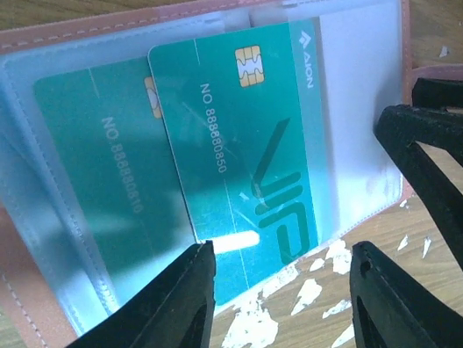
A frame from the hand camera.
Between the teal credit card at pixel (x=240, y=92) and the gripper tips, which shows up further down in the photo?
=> the gripper tips
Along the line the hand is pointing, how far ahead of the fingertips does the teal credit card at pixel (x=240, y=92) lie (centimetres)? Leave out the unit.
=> 3
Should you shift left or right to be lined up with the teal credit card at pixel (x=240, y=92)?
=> left
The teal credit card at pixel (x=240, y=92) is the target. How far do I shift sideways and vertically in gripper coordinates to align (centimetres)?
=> 1 to the left; 4 up
